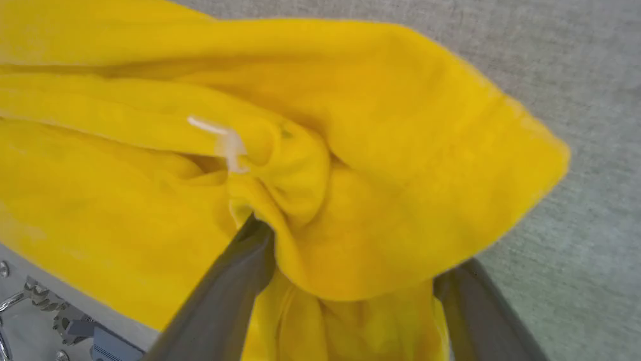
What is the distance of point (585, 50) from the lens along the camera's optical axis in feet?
0.229

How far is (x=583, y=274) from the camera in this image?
80 millimetres

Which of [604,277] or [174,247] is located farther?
[174,247]

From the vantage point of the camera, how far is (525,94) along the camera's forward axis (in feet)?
0.249

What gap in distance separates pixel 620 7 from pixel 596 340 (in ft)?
0.284

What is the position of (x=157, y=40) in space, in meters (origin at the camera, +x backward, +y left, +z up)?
(-0.104, 0.054, 0.046)

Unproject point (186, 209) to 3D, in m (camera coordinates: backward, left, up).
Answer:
(-0.117, 0.049, -0.011)

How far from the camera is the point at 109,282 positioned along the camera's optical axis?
13.3cm

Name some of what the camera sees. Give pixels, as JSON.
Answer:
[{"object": "small white tag", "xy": [218, 133]}]

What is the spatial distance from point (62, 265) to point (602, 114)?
203 mm

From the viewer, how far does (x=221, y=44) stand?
95 millimetres

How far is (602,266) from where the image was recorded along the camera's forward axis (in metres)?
0.078

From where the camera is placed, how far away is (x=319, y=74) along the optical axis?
0.088 meters

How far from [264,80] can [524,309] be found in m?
0.101

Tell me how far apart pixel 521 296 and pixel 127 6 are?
0.159 metres

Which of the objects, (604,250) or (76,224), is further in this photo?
(76,224)

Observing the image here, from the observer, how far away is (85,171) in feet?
0.426

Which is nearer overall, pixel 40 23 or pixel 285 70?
pixel 285 70
